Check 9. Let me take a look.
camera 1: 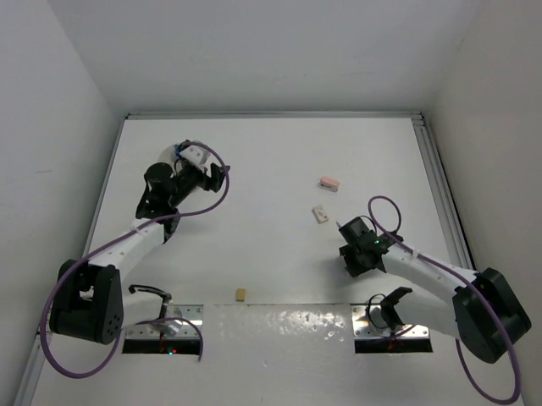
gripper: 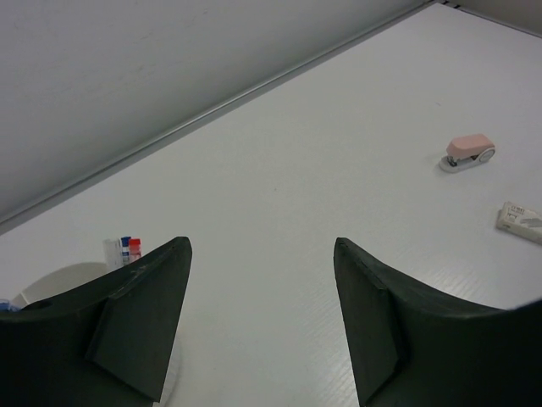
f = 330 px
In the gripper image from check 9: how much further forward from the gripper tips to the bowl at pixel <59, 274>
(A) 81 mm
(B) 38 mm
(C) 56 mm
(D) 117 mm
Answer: C
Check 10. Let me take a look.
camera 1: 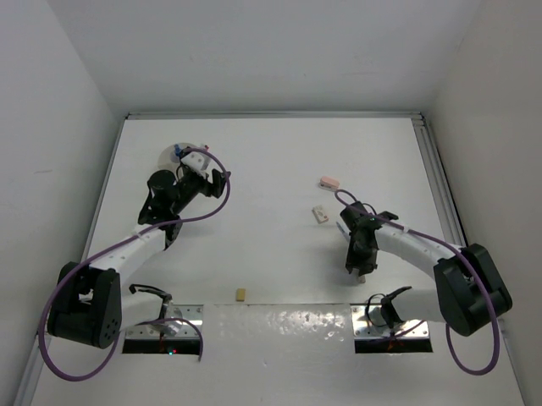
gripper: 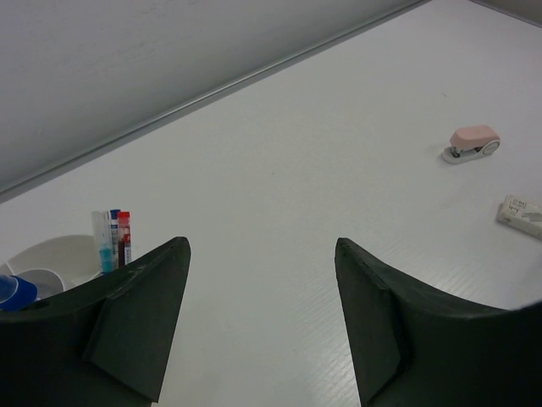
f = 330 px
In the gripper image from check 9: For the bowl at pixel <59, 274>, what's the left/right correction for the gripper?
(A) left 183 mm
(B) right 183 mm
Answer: A
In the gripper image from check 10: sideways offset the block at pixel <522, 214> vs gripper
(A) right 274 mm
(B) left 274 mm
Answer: A
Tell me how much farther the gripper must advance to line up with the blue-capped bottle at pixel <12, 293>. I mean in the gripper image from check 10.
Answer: 11 mm.
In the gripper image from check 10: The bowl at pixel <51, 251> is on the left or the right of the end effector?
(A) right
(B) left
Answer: B
